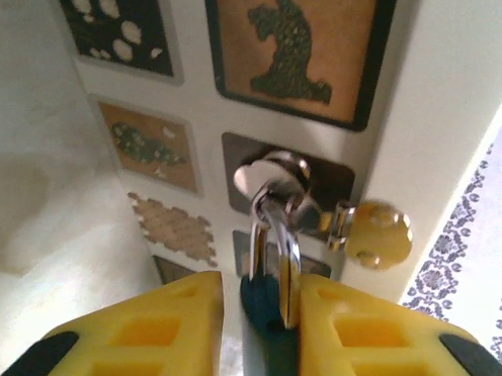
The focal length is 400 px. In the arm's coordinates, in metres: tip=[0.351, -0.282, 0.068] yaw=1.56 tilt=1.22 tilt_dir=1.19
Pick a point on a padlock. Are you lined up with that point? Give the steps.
Padlock: at (270, 332)
Spot straight below the gripper: (77, 222)
Gap right in the picture ≈ -0.010 m (measured in the arm's xy plane; from this camera angle, the point appears right of the landing spot)
Gap up in the picture ≈ 0.010 m (measured in the arm's xy plane; from this camera angle, the point appears below the landing spot)
Picture right, in the arm's axes = (cos(yaw), sin(yaw)) = (cos(1.56), sin(1.56)) = (0.011, 1.000)
Picture up, in the arm's axes = (-sin(yaw), cos(yaw)) = (-1.000, 0.011)
Move = gap right * picture right + gap up * picture up = -0.010 * (0.011, 1.000) + 0.010 * (-1.000, 0.011) = (-0.010, -0.010) m
New position = tip + move = (0.351, -0.282) + (-0.010, -0.010) = (0.341, -0.292) m
Length of the move = sqrt((-0.010)^2 + (-0.010)^2) = 0.014 m
Lined up (within 0.02 m)? 0.014 < 0.02, so yes
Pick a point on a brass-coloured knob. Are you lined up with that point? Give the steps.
Brass-coloured knob: at (380, 233)
Spot straight below the gripper: (77, 222)
Gap right in the picture ≈ 0.008 m
Gap up in the picture ≈ 0.027 m (measured in the arm's xy plane; from this camera angle, the point appears below the landing spot)
Picture right, in the arm's axes = (cos(yaw), sin(yaw)) = (cos(1.56), sin(1.56)) = (0.011, 1.000)
Picture up, in the arm's axes = (-sin(yaw), cos(yaw)) = (-1.000, 0.011)
Move = gap right * picture right + gap up * picture up = 0.008 * (0.011, 1.000) + 0.027 * (-1.000, 0.011) = (-0.027, 0.008) m
New position = tip + move = (0.351, -0.282) + (-0.027, 0.008) = (0.324, -0.274) m
Length of the move = sqrt((-0.027)^2 + 0.008^2) = 0.028 m
Lined up (within 0.02 m)? 0.028 >= 0.02, so no
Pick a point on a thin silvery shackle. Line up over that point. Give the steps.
Thin silvery shackle: at (281, 251)
Spot straight below the gripper: (77, 222)
Gap right in the picture ≈ 0.000 m
Gap up in the picture ≈ 0.024 m (measured in the arm's xy plane; from this camera angle, the point appears below the landing spot)
Picture right, in the arm's axes = (cos(yaw), sin(yaw)) = (cos(1.56), sin(1.56)) = (0.011, 1.000)
Picture up, in the arm's axes = (-sin(yaw), cos(yaw)) = (-1.000, 0.011)
Move = gap right * picture right + gap up * picture up = 0.000 * (0.011, 1.000) + 0.024 * (-1.000, 0.011) = (-0.024, 0.000) m
New position = tip + move = (0.351, -0.282) + (-0.024, 0.000) = (0.327, -0.282) m
Length of the move = sqrt((-0.024)^2 + 0.000^2) = 0.024 m
Lined up already (within 0.02 m)? 0.024 >= 0.02, so no
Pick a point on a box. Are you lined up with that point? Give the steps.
Box: at (423, 23)
Spot straight below the gripper: (77, 222)
Gap right in the picture ≈ 0.012 m
Gap up in the picture ≈ 0.066 m
Picture right, in the arm's axes = (cos(yaw), sin(yaw)) = (cos(1.56), sin(1.56)) = (0.011, 1.000)
Picture up, in the arm's axes = (-sin(yaw), cos(yaw)) = (-1.000, 0.011)
Move = gap right * picture right + gap up * picture up = 0.012 * (0.011, 1.000) + 0.066 * (-1.000, 0.011) = (-0.066, 0.013) m
New position = tip + move = (0.351, -0.282) + (-0.066, 0.013) = (0.285, -0.269) m
Length of the move = sqrt((-0.066)^2 + 0.013^2) = 0.067 m
Lined up (within 0.02 m)? 0.067 >= 0.02, so no
